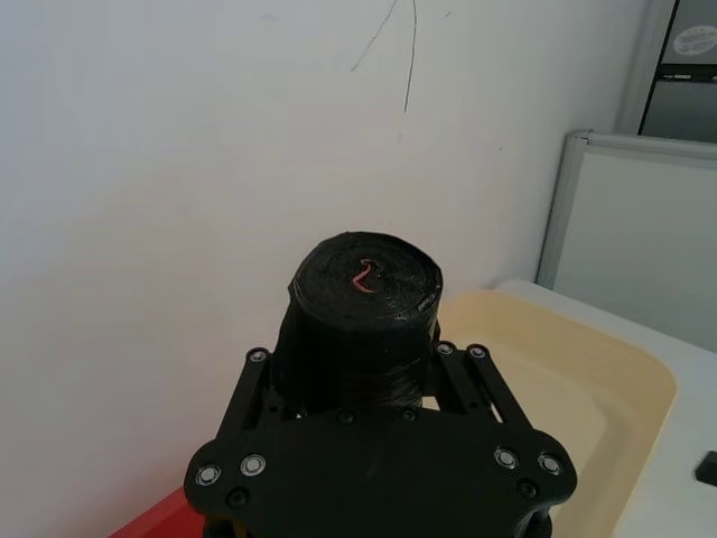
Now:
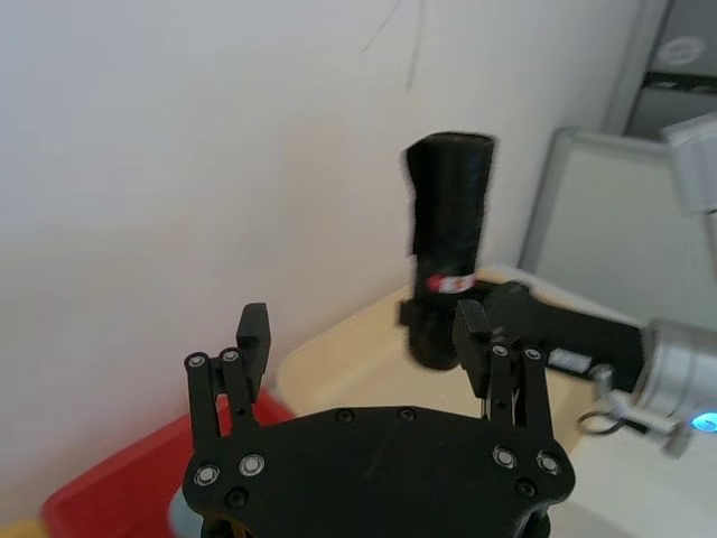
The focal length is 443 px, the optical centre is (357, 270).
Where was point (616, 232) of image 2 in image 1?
[639, 238]
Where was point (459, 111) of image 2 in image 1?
[462, 123]
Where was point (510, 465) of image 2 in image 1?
on the gripper
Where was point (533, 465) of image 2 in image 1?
on the gripper
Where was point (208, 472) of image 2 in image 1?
on the gripper
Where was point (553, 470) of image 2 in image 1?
on the gripper
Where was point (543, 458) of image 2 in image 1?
on the gripper
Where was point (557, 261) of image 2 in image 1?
[576, 271]
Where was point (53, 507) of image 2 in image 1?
out of view
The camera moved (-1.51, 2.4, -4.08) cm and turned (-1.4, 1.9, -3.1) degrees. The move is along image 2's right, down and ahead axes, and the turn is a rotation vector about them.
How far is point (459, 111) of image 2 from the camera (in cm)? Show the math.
Match in image 1: (462, 123)
Lens distortion: small
Without the rotation = (462, 123) rotated by (1.4, -1.9, 3.1) degrees = (455, 118)
Shift in y = 118 - 111 = 7 px, too small to triangulate
Depth: about 62.2 cm
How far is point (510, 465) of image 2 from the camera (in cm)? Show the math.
Match in image 1: it moves with the camera, so can't triangulate
Depth: about 9.8 cm
